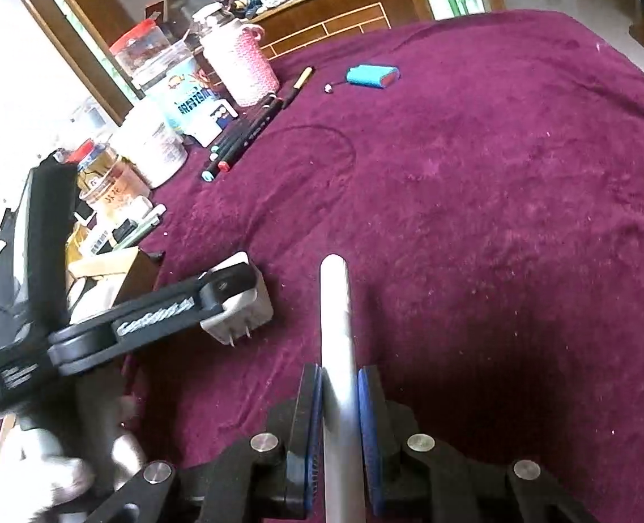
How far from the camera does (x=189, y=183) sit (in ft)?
1.427

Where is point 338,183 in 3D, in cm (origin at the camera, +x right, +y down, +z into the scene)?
(1.4, -6.6, 28.8)

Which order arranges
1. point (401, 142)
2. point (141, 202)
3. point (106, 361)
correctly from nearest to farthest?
point (106, 361)
point (401, 142)
point (141, 202)

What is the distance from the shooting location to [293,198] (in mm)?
300

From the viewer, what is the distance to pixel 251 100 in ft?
1.649

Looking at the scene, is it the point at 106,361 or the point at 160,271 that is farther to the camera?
the point at 160,271

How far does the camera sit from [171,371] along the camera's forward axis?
237mm

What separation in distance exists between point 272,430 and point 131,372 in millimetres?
234

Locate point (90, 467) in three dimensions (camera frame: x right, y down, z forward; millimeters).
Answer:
(-120, 102, 125)

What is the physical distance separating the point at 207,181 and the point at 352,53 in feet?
1.065

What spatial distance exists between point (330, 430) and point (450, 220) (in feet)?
0.511

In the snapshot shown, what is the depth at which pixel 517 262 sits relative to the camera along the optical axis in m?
0.174

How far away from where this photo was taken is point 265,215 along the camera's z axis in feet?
0.995

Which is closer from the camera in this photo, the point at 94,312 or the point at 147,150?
the point at 94,312

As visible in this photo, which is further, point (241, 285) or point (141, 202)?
point (141, 202)

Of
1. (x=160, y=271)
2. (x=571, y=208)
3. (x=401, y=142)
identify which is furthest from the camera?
(x=160, y=271)

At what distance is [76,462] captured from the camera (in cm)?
12.0

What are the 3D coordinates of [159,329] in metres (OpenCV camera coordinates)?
(-0.075, 0.030, 0.145)

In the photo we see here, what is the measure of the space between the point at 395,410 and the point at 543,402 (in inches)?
3.50

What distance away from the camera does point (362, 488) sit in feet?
0.333

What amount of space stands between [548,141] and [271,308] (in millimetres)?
244

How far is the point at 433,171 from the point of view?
0.815ft

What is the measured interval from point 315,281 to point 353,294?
0.032 metres
